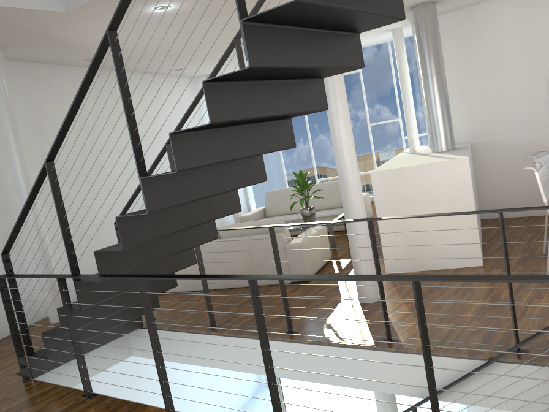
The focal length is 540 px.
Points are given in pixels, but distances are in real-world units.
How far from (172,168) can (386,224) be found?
178 cm

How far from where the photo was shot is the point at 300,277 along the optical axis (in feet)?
6.54

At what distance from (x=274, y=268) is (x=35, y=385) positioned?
2.07 metres

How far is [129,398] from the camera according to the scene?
5.94m

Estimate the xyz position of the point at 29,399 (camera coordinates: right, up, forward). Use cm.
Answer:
(-144, -114, 318)

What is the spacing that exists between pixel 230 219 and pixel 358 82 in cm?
301

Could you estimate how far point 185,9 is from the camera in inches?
177

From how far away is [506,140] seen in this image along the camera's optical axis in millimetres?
5547

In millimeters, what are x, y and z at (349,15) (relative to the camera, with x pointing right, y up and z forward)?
(305, 775, 2218)

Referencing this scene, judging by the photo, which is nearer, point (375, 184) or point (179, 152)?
point (179, 152)

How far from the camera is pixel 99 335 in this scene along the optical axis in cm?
392

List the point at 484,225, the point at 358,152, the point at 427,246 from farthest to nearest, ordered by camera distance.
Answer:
1. the point at 358,152
2. the point at 484,225
3. the point at 427,246

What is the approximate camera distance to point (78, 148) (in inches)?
229

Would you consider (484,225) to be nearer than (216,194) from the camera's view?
No

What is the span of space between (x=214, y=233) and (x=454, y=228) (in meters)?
1.89

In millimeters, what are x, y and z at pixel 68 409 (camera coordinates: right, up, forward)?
(-1117, -1104, 2932)

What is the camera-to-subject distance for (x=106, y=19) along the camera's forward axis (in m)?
4.37

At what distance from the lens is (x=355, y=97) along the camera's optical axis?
8.67m

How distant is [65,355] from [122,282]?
0.90m

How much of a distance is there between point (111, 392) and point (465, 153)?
4.24 meters

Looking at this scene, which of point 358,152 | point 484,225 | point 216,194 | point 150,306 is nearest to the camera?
point 150,306

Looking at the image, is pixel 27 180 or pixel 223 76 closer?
pixel 223 76

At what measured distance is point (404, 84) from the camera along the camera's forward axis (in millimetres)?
7369
